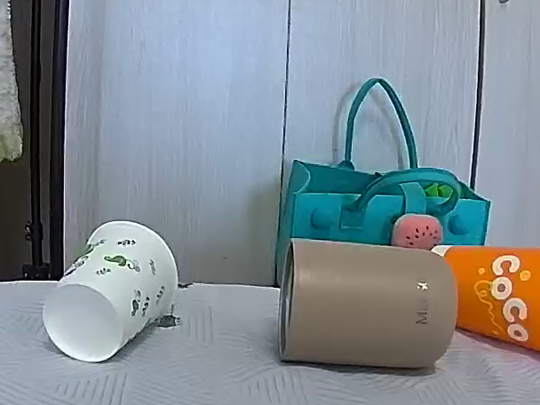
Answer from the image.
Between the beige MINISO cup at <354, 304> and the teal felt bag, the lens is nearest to the beige MINISO cup.
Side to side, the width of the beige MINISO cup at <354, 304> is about 72 mm.
